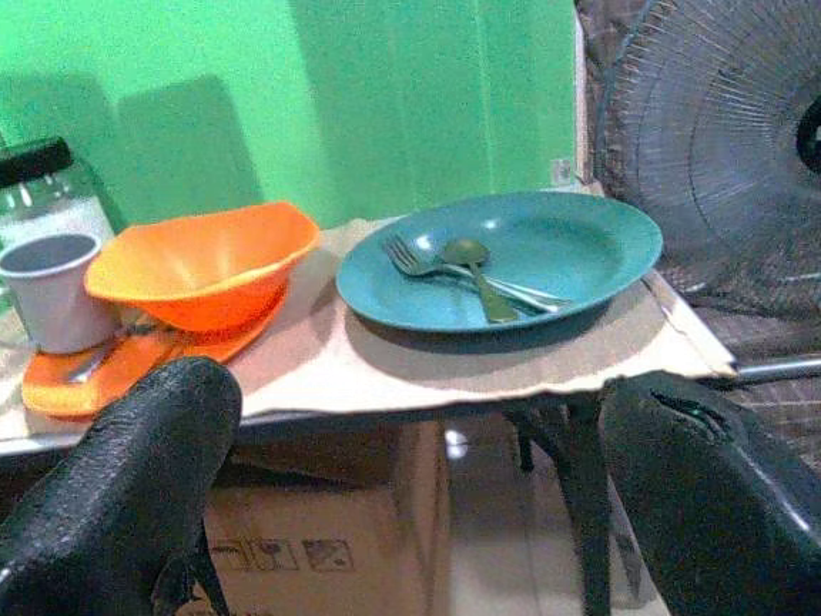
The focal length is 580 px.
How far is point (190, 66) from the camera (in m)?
0.542
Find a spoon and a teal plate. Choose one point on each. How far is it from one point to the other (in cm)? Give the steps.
Spoon: pixel (468, 253), depth ≈ 45.1 cm
Teal plate: pixel (579, 248), depth ≈ 41.3 cm
Gap in the image plane ≈ 7.3 cm
Depth gap = 45.1 - 41.3 = 3.8 cm
Straight-line distance = √(gap in the image plane² + depth gap²) = √(7.3² + 3.8²) = 8.2 cm
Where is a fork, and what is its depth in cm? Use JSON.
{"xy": [398, 250], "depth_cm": 47.2}
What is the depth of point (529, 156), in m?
0.555
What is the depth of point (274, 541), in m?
0.593
